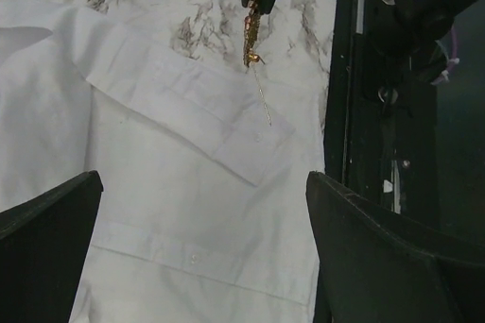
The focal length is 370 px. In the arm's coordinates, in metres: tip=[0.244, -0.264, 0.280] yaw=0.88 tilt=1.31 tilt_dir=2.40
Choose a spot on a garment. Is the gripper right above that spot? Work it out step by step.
Garment: pixel (35, 93)
Going straight down, the gripper lands at: (168, 255)
Error right in the image ≈ -0.137 m
Error up in the image ≈ 0.136 m
Image right, in the arm's axes = (cos(yaw), sin(yaw)) = (cos(0.88), sin(0.88)) = (0.637, 0.771)
Image up, in the arm's axes = (-sin(yaw), cos(yaw)) = (-0.771, 0.637)
Move = error right * image right + error up * image up = -0.137 * (0.637, 0.771) + 0.136 * (-0.771, 0.637) = (-0.192, -0.019) m
Goal = tip + move = (0.244, -0.264) + (-0.192, -0.019) = (0.052, -0.283) m
Length of the move = sqrt((-0.192)^2 + (-0.019)^2) = 0.193 m
Lined up (within 0.02 m)? 0.193 >= 0.02, so no
